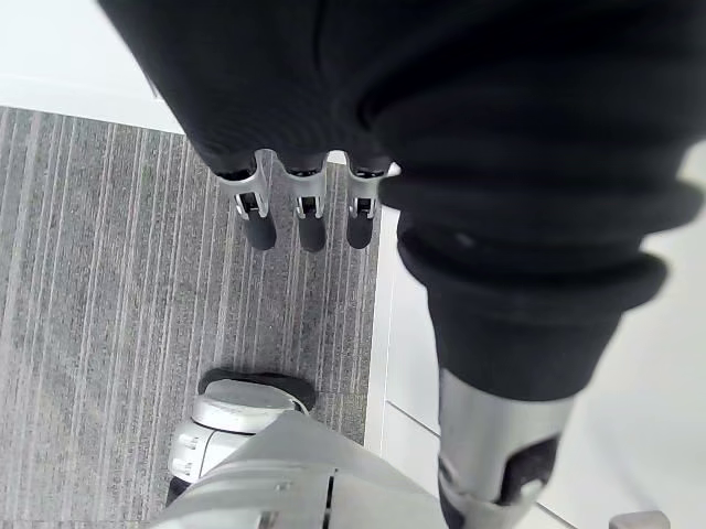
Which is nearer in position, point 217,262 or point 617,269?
point 617,269

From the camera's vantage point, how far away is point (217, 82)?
0.225ft

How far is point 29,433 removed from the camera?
460 mm

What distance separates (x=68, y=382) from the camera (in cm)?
47.1

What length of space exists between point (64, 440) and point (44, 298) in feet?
0.670

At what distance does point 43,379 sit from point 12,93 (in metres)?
0.399

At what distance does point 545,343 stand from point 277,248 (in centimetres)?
51.3

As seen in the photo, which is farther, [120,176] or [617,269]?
[120,176]

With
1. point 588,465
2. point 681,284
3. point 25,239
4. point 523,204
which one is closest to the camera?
point 523,204

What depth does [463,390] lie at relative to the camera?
0.074 m

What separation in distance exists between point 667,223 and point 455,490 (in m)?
0.073

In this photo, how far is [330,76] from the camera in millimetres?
63

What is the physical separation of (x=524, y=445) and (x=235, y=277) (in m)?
0.512

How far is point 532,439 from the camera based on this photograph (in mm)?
74

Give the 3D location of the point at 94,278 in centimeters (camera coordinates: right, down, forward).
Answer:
(-39.0, 0.6, 48.1)

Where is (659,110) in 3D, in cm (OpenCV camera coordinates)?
(4.0, -2.2, 4.6)

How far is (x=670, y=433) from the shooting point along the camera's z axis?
5.16 inches

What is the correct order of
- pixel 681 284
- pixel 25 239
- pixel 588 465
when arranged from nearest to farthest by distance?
1. pixel 681 284
2. pixel 588 465
3. pixel 25 239

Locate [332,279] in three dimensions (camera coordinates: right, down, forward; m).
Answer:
(-0.053, 0.008, 0.563)

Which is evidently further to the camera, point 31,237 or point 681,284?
point 31,237

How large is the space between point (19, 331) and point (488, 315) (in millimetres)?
646

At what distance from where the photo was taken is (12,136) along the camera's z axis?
459mm

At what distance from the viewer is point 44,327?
46.6cm
